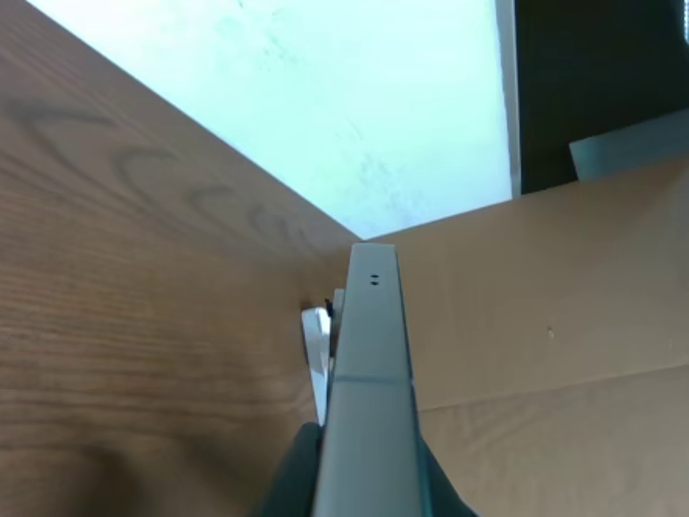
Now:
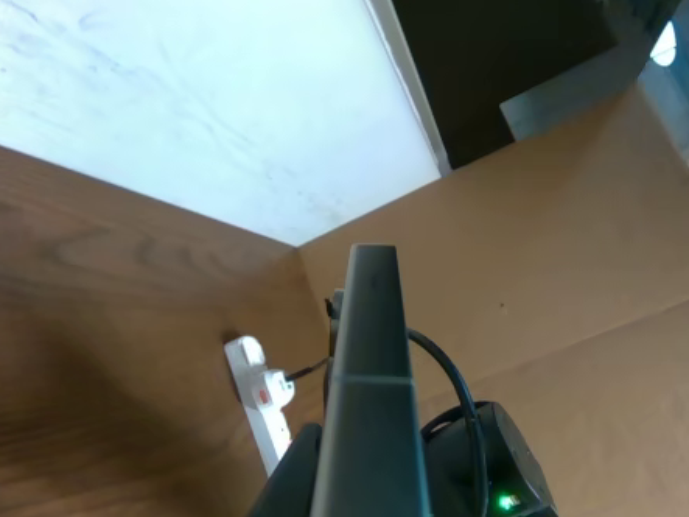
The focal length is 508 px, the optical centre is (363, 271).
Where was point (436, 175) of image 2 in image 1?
[508, 196]
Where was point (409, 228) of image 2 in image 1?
[474, 239]
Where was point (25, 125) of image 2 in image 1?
[195, 89]
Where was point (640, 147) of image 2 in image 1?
out of view
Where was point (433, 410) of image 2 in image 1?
[467, 417]
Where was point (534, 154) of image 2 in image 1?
[606, 193]
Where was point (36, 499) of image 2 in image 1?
[167, 396]
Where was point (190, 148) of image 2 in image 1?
[312, 132]
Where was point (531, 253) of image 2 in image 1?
[587, 284]
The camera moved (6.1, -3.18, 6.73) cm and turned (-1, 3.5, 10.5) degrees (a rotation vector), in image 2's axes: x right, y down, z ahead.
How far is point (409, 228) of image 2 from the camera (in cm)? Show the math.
Same point in image 1: (474, 239)
Lens distortion: small
With the camera's turn undone = (474, 239) rotated by (1, -3.5, -10.5) degrees = (434, 214)
Shift in x = 434 - 409 = 25 px
Pixels from centre = 434 - 363 = 71 px
Depth = (focal length * move right - pixels from centre * move ahead) / shift = (508 * 6.1 - 71 * 6.73) / 25 = (3098.8 - 477.83) / 25 = 2620.97 / 25 = 104.8 cm
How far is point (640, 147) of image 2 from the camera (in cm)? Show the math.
Same point in image 1: out of view, so can't triangulate
Depth: about 92.7 cm
